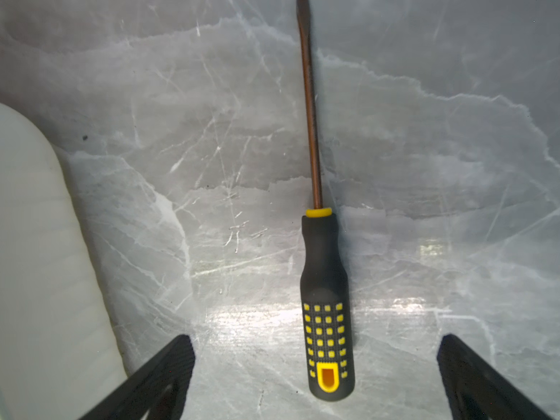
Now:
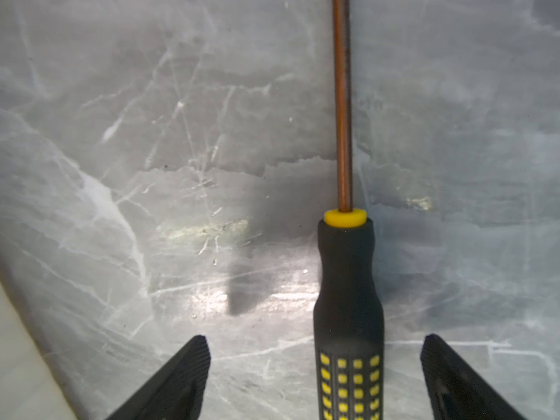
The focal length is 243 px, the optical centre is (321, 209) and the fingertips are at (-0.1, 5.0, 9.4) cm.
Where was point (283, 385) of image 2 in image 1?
[284, 350]
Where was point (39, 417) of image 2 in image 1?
[104, 375]
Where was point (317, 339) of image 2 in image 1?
[303, 295]
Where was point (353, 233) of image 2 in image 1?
[323, 221]
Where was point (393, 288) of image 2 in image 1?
[358, 266]
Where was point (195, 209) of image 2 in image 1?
[224, 213]
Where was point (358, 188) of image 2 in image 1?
[327, 193]
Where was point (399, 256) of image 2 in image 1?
[360, 242]
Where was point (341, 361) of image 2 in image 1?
[317, 307]
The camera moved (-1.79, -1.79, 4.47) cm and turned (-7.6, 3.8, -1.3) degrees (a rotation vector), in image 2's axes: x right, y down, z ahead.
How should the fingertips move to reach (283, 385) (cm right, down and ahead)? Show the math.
Match in image 1: (284, 350)
Lens distortion: small
Corrected for the turn = (284, 350) rotated by (7.6, -3.8, 1.3) degrees = (268, 310)
Disparity in y = 310 - 385 = -75 px
Pixels from centre = 310 - 209 = 101 px
Depth = (focal length · move down - pixels from centre · move ahead) / disparity = (243 · (-1.79) - 101 · 4.47) / (-75) = (-434.97 - 451.47) / (-75) = -886.44 / (-75) = 11.8 cm
Right of the camera ≈ -1.8 cm
Down from the camera ≈ 8.0 cm
From the fingertips = (right, down, depth) - fingertips = (-1.8, 8.0, 11.8) - (-0.1, 5.0, 9.4) = (-1.7, 3.0, 2.4) cm
Between the fingers? no
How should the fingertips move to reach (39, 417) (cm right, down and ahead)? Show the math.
Match in image 1: (104, 375)
Lens distortion: small
Corrected for the turn = (104, 375) rotated by (7.6, -3.8, 1.3) degrees = (89, 335)
Disparity in y = 335 - 417 = -82 px
Pixels from centre = 335 - 209 = 126 px
Depth = (focal length · move down - pixels from centre · move ahead) / disparity = (243 · (-1.79) - 126 · 4.47) / (-82) = (-434.97 - 563.22) / (-82) = -998.19 / (-82) = 12.2 cm
Right of the camera ≈ -14.2 cm
Down from the camera ≈ 9.8 cm
From the fingertips = (right, down, depth) - fingertips = (-14.2, 9.8, 12.2) - (-0.1, 5.0, 9.4) = (-14.1, 4.8, 2.8) cm
Between the fingers? no
